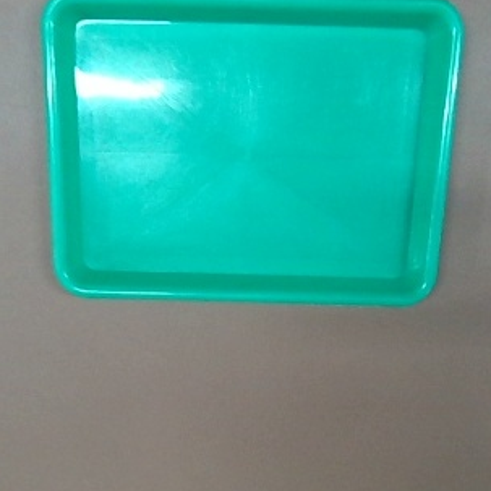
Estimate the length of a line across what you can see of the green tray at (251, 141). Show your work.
Actual size ≈ 33.5 cm
Edge pixels: (49, 141), (449, 151)
Size in pixels = √((449 - 49)² + (151 - 141)²) = 400 px
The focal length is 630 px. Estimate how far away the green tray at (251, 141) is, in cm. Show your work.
Distance from the camera = focal length × actual size / size in pixels = 630 × 33.5 / 400 = 52.8 cm
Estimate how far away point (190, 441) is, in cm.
62.7
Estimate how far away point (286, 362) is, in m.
0.60
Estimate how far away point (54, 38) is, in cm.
50.4
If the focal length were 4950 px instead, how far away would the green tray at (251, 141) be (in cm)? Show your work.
Distance from the camera = focal length × actual size / size in pixels = 4950 × 33.5 / 400 = 414.6 cm
